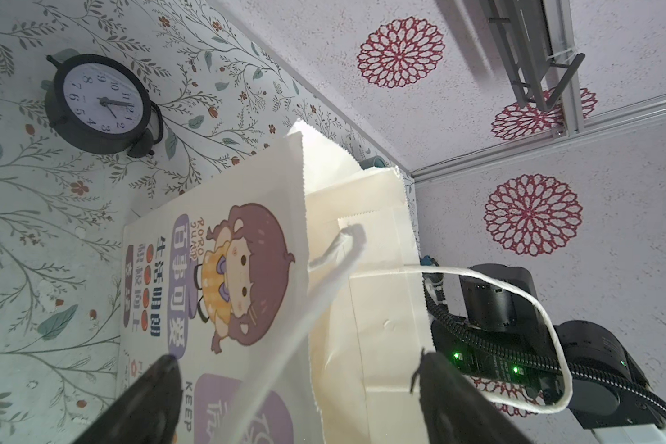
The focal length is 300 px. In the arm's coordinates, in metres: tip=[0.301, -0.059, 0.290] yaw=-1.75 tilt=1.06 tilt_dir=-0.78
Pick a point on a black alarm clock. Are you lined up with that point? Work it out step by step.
Black alarm clock: at (100, 107)
Where the gripper would land if it went straight down: (81, 335)
Error right in the picture: about -0.031 m (measured in the arm's xy plane; from this camera angle, the point appears right of the landing spot)
Error up in the picture: about 0.204 m
Picture right, in the arm's axes = (cos(yaw), sin(yaw)) = (cos(-1.75), sin(-1.75)) = (-0.178, -0.984)
Picture up, in the arm's axes = (-sin(yaw), cos(yaw)) = (0.984, -0.178)
Move = error right * picture right + error up * picture up = -0.031 * (-0.178, -0.984) + 0.204 * (0.984, -0.178) = (0.206, -0.006) m
New position = tip + move = (0.301, -0.059) + (0.206, -0.006) = (0.507, -0.065) m
Length of the move = sqrt(0.206^2 + (-0.006)^2) = 0.206 m
Lined up (within 0.02 m)? 0.206 >= 0.02, so no
